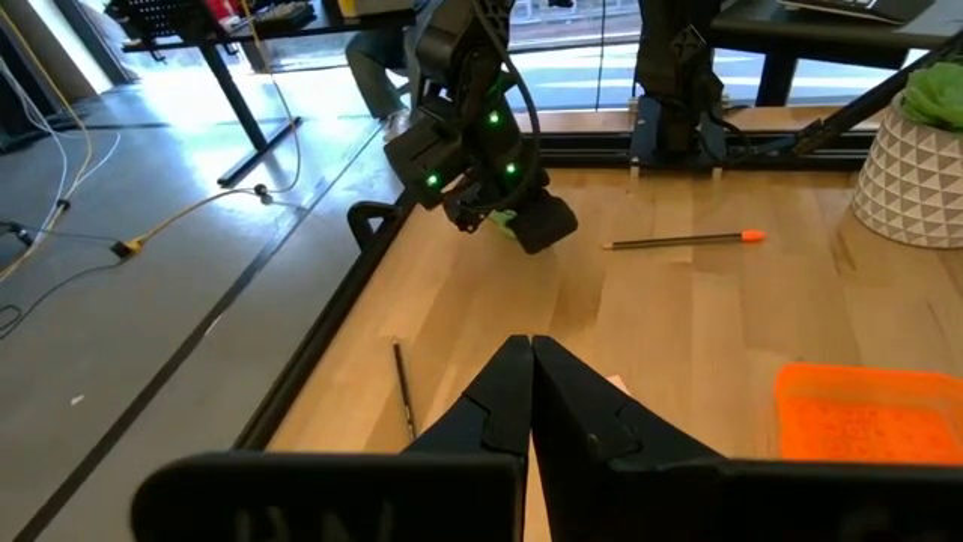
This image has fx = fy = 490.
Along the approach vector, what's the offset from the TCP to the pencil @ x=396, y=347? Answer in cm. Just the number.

37.7

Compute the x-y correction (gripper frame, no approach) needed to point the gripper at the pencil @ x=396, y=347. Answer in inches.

4.3 to the left / 7.8 down

